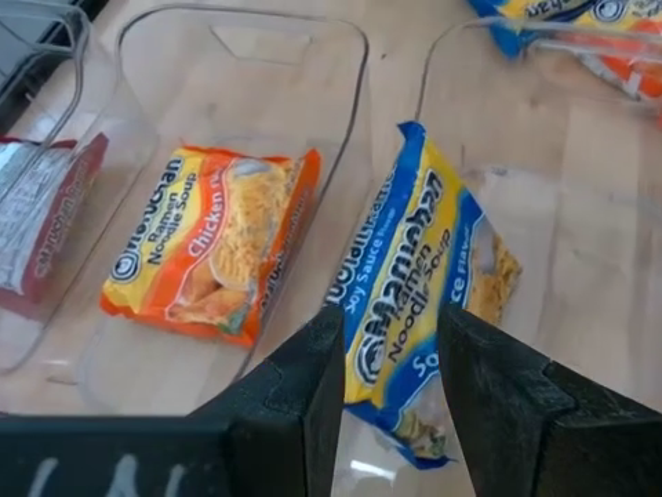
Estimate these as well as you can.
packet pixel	[413, 298]
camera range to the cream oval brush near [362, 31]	No cream oval brush in this image
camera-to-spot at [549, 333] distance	24.6 centimeters
